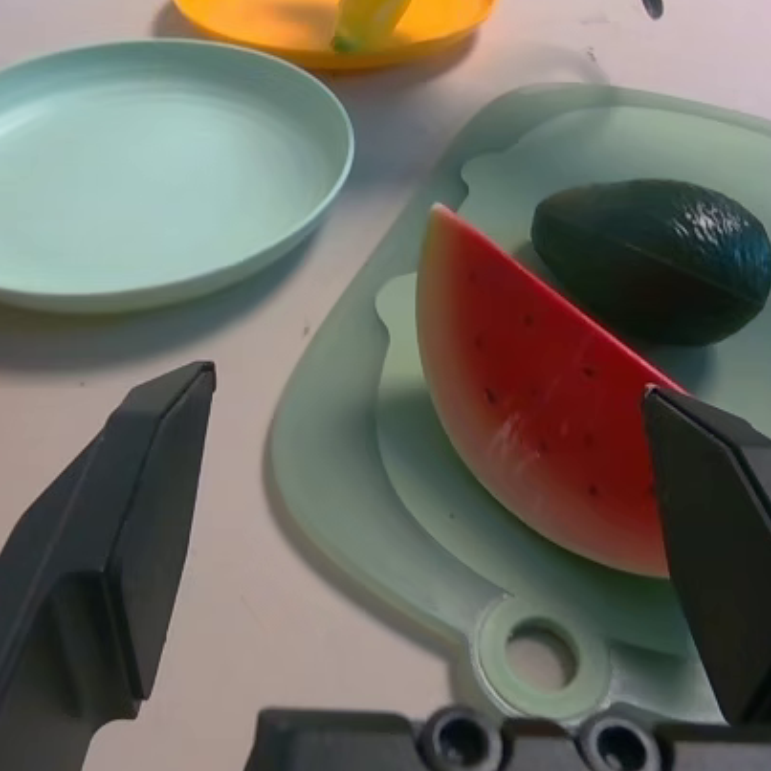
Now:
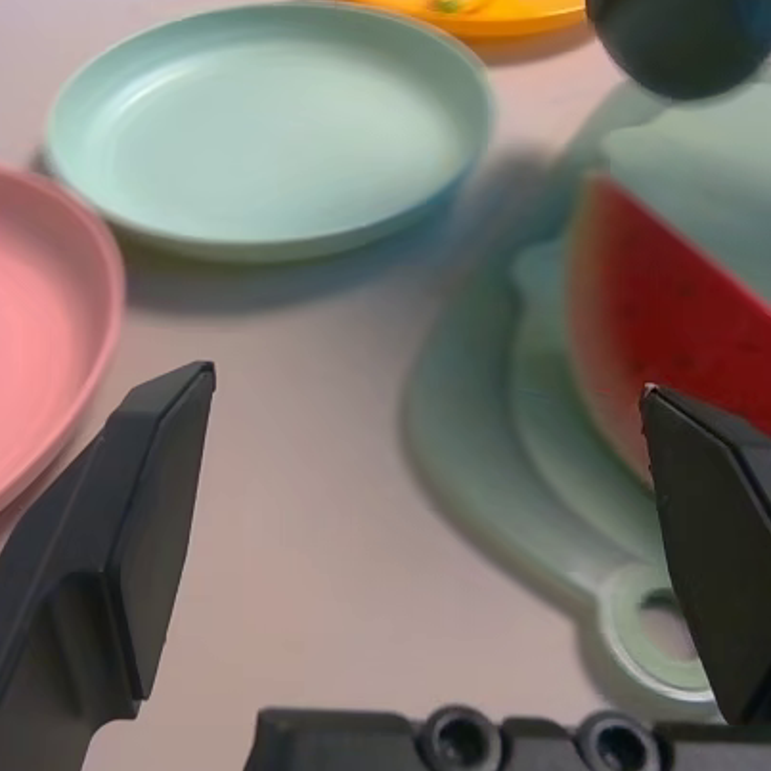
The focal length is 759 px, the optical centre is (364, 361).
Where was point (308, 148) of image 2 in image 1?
[168, 189]
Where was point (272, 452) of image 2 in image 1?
hidden
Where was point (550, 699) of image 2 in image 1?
hidden
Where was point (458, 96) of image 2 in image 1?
[317, 131]
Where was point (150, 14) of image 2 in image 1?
[1, 57]
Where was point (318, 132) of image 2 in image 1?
[178, 173]
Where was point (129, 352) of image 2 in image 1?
out of view
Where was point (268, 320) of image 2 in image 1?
[126, 371]
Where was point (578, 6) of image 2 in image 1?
[435, 38]
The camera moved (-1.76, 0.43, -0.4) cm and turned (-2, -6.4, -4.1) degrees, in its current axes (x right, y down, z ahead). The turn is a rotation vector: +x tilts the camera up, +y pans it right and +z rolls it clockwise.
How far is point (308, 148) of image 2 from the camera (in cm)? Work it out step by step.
Same point in image 1: (168, 189)
Lens distortion: small
With the camera's turn undone = (168, 189) rotated by (2, 6.4, 4.1) degrees = (268, 154)
Parallax in x = 268 - 308 = -40 px
Pixels from centre = 268 - 364 = -96 px
Depth = (focal length * move right - pixels from centre * move ahead) / parallax = (759 * (-1.76) - (-96) * (-0.4)) / (-40) = (-1335.84 - 38.4) / (-40) = -1374.24 / (-40) = 34.4 cm
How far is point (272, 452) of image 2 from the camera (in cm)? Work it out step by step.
Same point in image 1: hidden, so can't triangulate
Depth: about 23.1 cm
